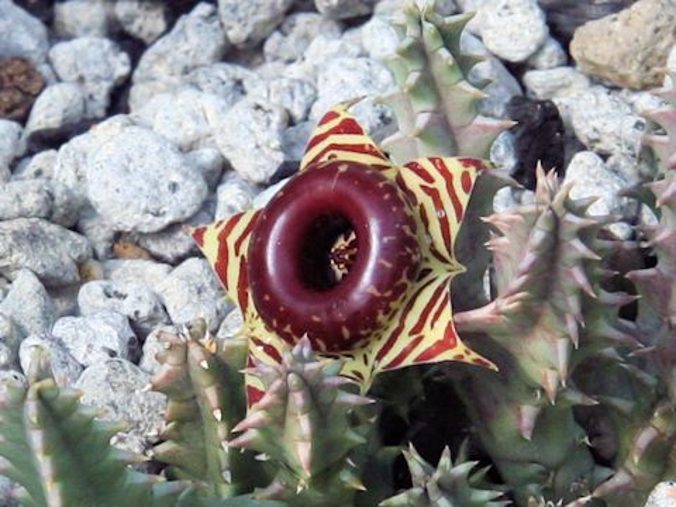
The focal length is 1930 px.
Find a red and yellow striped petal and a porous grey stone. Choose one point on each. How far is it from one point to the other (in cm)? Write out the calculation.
Red and yellow striped petal: at (440, 200), depth ≈ 26.3 cm
Porous grey stone: at (142, 182), depth ≈ 33.9 cm
Offset across the image ≈ 4.9 cm
Depth offset = 33.9 − 26.3 = 7.6 cm
Distance = √(offset across the image² + depth offset²) = √(4.9² + 7.6²) = 9.0 cm
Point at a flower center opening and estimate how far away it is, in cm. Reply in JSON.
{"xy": [327, 251], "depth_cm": 27.1}
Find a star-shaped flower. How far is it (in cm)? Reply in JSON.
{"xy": [348, 258], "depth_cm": 26.6}
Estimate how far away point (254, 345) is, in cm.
26.5
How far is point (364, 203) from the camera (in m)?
0.260
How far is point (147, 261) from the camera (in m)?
0.346
